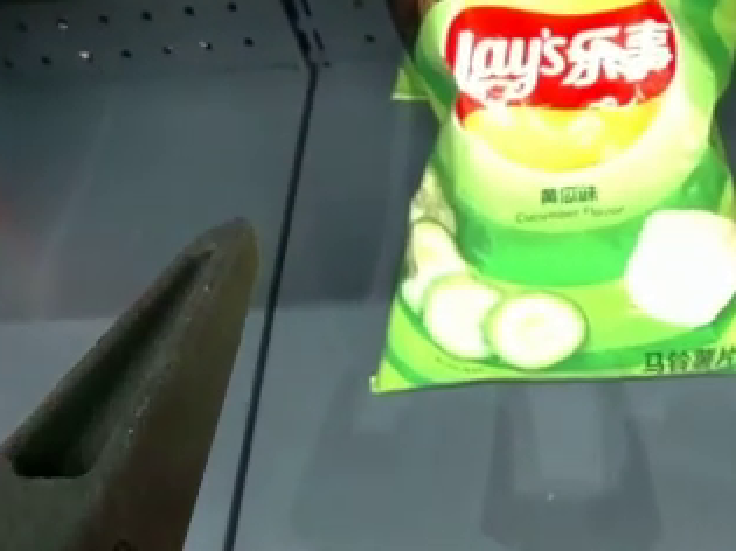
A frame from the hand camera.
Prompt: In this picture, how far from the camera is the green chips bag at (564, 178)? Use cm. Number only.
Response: 25.0

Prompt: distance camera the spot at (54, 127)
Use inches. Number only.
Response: 18.8

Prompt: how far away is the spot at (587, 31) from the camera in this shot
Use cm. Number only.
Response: 24.1

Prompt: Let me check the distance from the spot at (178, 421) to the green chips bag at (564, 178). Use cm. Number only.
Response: 18.4

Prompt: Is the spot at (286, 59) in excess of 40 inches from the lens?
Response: No

